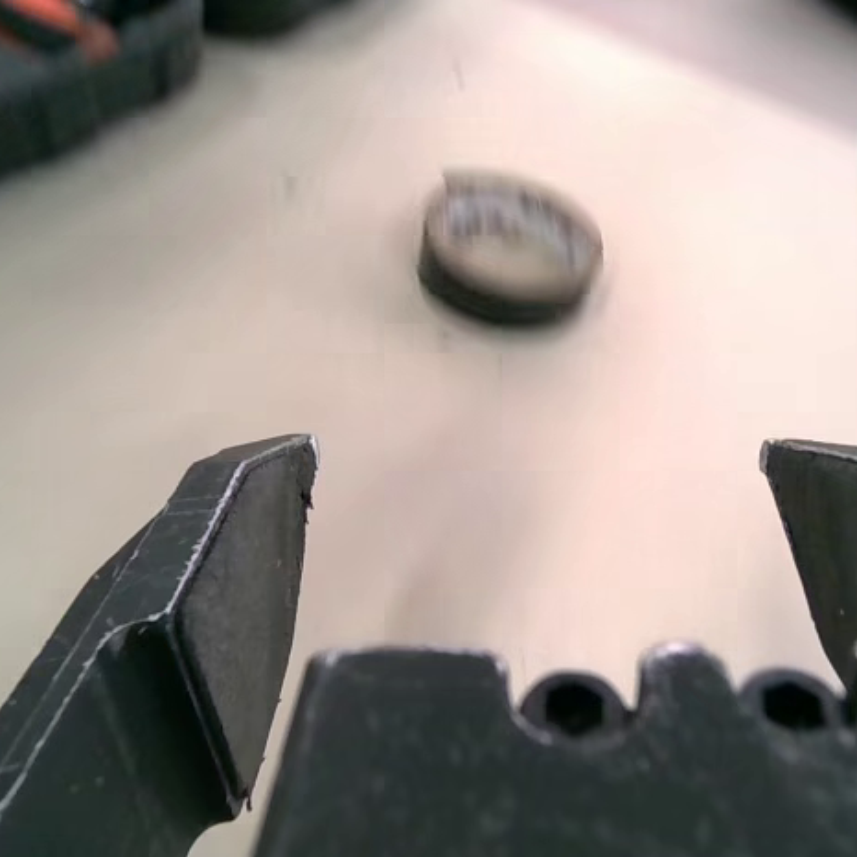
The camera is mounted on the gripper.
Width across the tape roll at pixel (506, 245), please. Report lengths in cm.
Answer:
approximately 5 cm
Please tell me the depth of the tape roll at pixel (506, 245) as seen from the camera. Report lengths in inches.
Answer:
approximately 8 in
